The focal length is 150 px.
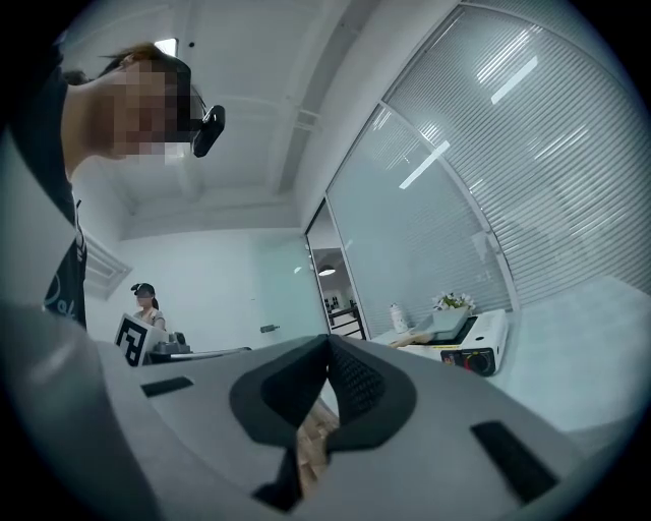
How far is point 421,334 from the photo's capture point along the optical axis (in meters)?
0.375

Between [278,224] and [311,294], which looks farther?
[278,224]

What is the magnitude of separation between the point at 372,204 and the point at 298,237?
1639 mm

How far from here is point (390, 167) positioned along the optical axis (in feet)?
3.084

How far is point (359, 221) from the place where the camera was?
1307mm

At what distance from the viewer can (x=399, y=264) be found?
982 millimetres

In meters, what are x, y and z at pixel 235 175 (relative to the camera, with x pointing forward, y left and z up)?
(2.239, 1.608, 1.490)

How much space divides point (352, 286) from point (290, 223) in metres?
1.773

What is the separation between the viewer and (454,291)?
2.182 feet

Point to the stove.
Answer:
[478,351]

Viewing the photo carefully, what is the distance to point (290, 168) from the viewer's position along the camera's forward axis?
248.6 cm

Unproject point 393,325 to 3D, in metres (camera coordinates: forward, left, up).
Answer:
(1.061, -0.492, -0.484)

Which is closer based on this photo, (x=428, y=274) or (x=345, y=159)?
(x=428, y=274)

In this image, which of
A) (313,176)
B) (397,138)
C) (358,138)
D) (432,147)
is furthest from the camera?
(313,176)

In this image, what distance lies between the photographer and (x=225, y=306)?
5.794 feet

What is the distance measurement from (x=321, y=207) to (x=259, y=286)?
1.386m

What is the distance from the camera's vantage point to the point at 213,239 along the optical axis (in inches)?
78.62

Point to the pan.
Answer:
(448, 324)

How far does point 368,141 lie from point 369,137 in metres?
0.036
